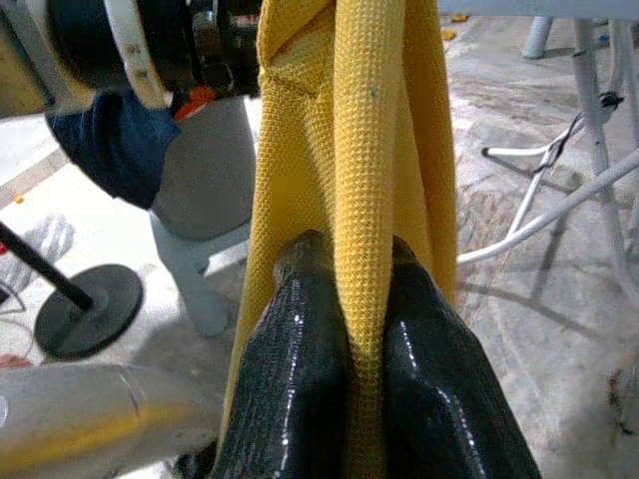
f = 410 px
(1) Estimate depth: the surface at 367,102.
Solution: It's 68 millimeters away.
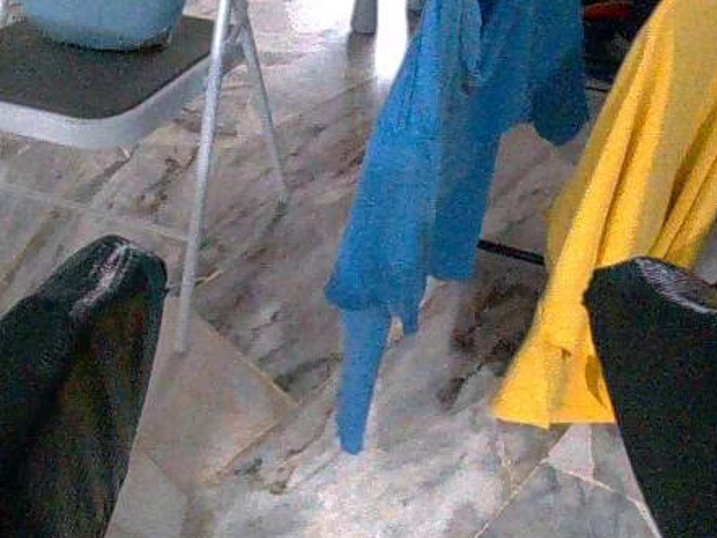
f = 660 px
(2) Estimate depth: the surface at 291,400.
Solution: It's 987 millimeters away.
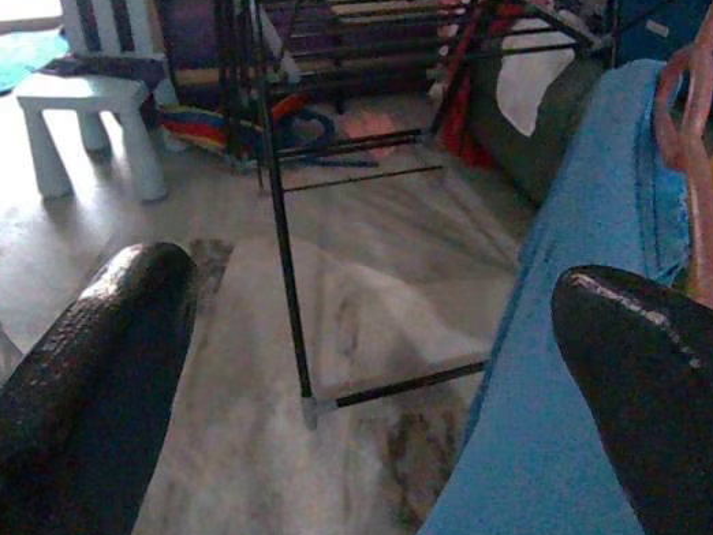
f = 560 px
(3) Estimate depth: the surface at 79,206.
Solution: It's 1331 millimeters away.
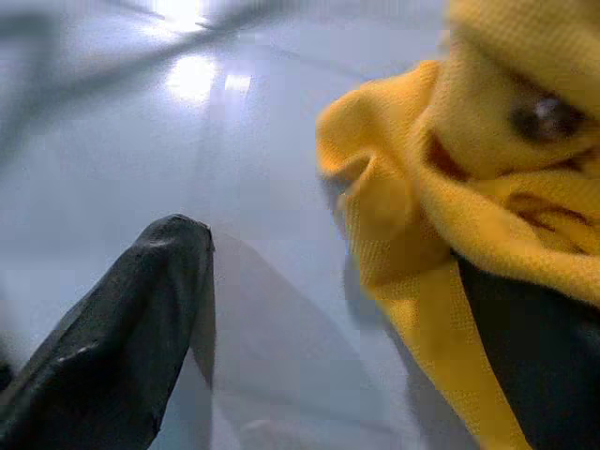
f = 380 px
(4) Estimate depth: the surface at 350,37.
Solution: It's 115 millimeters away.
